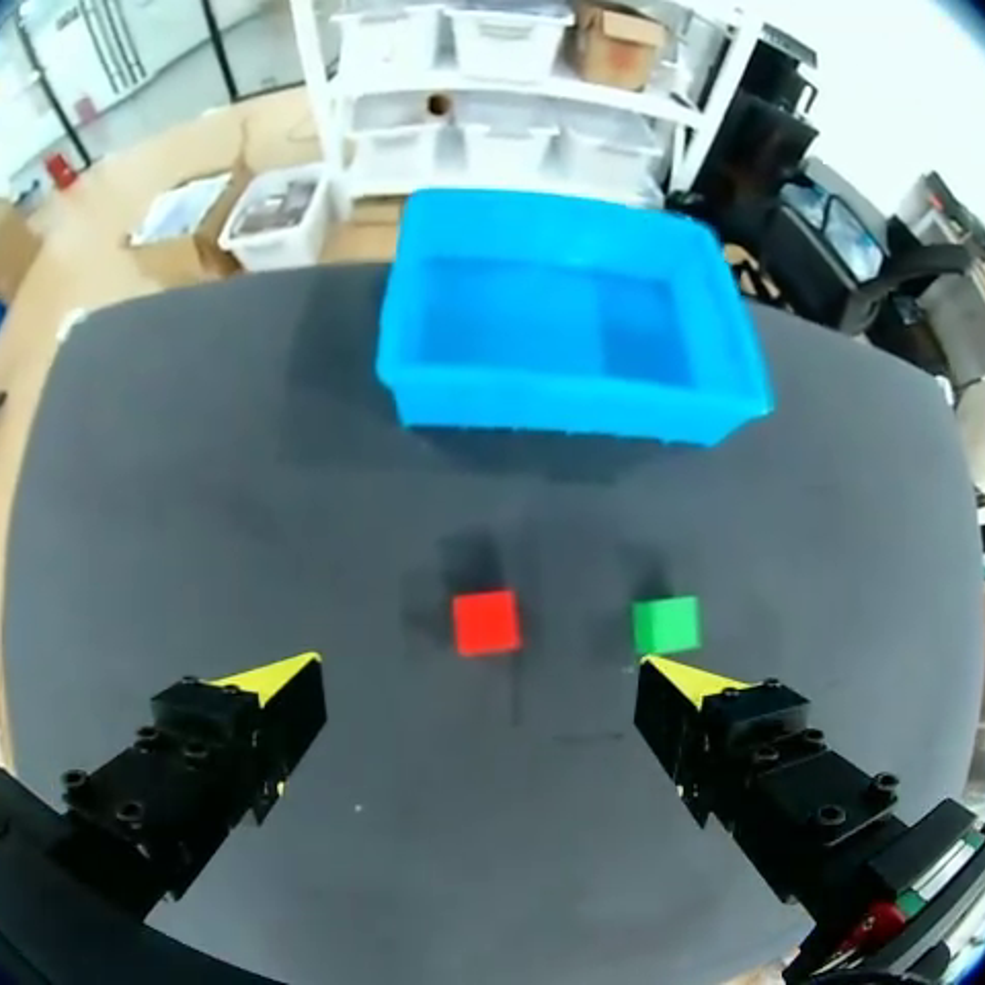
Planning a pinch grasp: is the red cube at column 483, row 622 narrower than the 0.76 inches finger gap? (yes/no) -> No
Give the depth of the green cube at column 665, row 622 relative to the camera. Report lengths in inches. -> 8.7 inches
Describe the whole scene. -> A dark tabletop holds a large open blue bin and two small cubes, one red and one green, with a pair of black gripper fingers with yellow tips in the foreground. Behind the table are white shelves with storage bins and a cardboard box, with more boxes on the floor to the left and a dark chair to the right.
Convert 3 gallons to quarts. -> 12 quarts
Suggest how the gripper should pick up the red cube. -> Grip two opposite sides and lift straight up.
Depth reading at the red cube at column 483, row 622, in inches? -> 8.6 inches
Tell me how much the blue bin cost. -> I can't tell what the blue bin cost from a photo.
